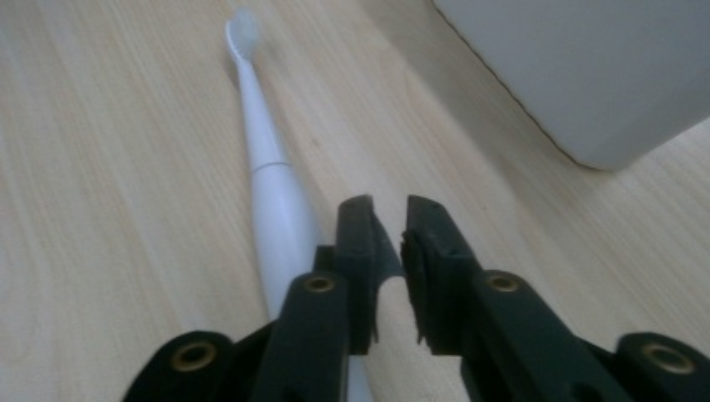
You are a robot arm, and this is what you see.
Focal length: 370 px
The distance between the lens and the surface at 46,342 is 123mm.
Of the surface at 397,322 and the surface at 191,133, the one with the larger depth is the surface at 191,133.
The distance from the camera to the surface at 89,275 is 132mm.
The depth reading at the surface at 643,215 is 165mm.
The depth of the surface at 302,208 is 133mm.
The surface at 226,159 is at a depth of 154mm.
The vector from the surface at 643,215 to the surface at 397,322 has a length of 125mm.
